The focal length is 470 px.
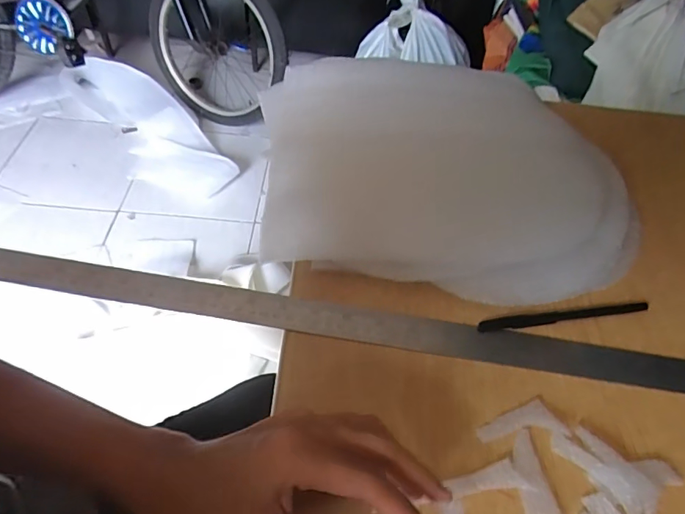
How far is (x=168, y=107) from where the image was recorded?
156.0cm

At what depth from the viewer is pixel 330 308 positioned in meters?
0.37

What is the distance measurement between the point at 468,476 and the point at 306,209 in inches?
9.07

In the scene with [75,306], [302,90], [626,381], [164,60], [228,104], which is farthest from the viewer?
[228,104]

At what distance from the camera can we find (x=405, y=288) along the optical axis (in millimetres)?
373

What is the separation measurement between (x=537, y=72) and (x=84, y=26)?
1579 millimetres

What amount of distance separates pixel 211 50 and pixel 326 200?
1.31 metres

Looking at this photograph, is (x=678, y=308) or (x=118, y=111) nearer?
(x=678, y=308)

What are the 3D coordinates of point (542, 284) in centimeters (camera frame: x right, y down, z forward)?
(16.2, 2.2, 37.8)

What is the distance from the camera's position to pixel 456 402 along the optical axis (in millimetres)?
328

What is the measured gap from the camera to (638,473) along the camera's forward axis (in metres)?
0.30

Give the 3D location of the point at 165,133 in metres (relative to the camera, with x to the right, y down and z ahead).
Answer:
(-0.581, -0.406, 1.531)

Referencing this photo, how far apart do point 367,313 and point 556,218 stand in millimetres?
182

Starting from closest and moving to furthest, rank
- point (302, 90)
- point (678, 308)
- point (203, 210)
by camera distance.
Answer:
point (678, 308) < point (302, 90) < point (203, 210)

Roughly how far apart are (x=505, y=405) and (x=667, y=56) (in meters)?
1.00

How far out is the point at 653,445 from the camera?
0.32 metres

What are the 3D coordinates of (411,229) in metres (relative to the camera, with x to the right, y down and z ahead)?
(0.056, -0.022, 0.376)

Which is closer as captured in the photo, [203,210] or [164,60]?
[203,210]

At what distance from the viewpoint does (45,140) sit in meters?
1.54

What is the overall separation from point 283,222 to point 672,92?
3.267 ft

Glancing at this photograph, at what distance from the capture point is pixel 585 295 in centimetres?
38.9

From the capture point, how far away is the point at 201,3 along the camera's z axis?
1.47m

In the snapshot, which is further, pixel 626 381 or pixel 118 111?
pixel 118 111
